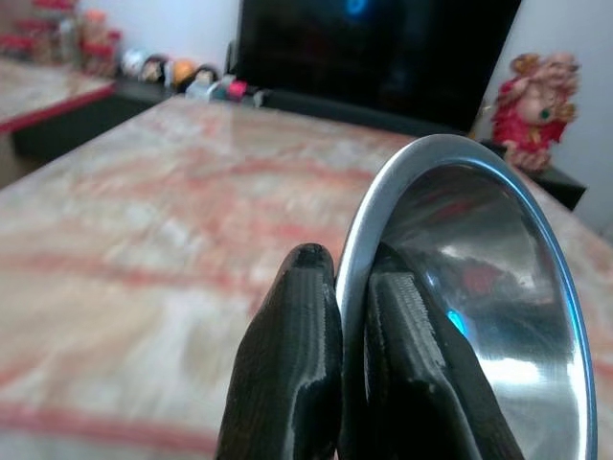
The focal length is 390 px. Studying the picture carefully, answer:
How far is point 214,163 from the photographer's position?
2.073ft

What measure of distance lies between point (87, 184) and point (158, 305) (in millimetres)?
258

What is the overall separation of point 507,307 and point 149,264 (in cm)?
32.3

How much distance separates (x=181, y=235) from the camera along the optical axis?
434mm

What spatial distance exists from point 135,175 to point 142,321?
29.4cm

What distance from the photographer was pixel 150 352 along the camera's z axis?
0.964 ft

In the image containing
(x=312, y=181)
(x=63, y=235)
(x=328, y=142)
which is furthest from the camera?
(x=328, y=142)

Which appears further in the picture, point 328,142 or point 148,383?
point 328,142

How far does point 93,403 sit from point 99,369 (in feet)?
0.091

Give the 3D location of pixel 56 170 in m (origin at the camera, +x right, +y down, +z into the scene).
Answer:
(-0.341, -0.079, 0.520)

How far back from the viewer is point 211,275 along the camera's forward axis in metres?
0.382

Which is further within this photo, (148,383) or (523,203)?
(148,383)

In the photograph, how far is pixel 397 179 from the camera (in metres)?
0.099

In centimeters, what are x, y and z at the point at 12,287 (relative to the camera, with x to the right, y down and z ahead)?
(-25.0, 5.0, 32.6)

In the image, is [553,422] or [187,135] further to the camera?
[187,135]

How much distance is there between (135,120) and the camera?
762mm

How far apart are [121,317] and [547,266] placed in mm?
304

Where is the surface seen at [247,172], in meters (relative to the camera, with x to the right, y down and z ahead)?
(-0.097, -0.089, 0.619)

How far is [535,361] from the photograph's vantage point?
15.7 centimetres

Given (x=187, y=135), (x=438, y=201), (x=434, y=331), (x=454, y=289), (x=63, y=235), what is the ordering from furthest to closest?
1. (x=187, y=135)
2. (x=63, y=235)
3. (x=454, y=289)
4. (x=438, y=201)
5. (x=434, y=331)

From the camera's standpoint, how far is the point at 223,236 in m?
0.447

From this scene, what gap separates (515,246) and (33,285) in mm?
370

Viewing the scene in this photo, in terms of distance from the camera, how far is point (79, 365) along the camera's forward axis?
27.4 centimetres
